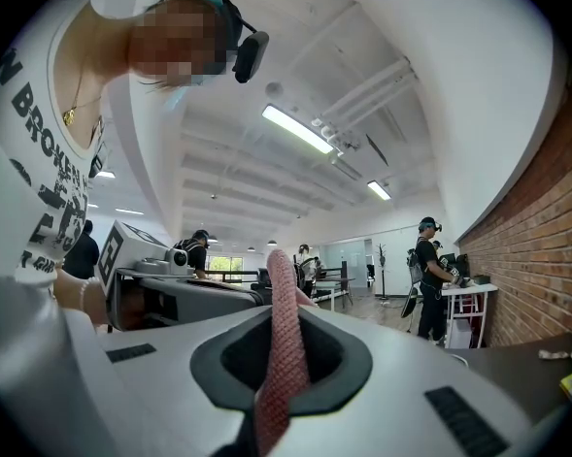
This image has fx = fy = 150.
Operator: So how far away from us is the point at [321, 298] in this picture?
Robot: approximately 4.023 m
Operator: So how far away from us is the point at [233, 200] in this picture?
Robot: approximately 4.857 m
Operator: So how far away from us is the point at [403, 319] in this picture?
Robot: approximately 2.191 m
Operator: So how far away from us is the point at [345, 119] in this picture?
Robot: approximately 1.572 m
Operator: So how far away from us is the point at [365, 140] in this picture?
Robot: approximately 1.999 m
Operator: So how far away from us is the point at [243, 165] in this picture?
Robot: approximately 3.472 m
